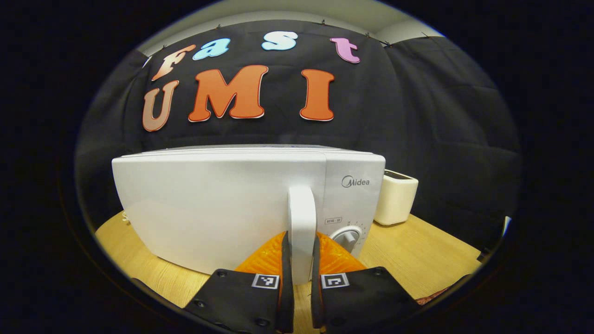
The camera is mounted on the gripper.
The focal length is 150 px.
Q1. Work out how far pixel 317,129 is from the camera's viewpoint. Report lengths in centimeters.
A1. 61.6cm.

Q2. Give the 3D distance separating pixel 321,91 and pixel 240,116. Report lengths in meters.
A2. 0.385m.

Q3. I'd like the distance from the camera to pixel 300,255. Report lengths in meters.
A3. 0.117m.

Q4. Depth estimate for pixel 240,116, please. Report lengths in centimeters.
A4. 56.3cm.

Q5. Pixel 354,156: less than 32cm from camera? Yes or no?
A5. Yes.

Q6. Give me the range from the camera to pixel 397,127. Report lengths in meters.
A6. 0.645m.

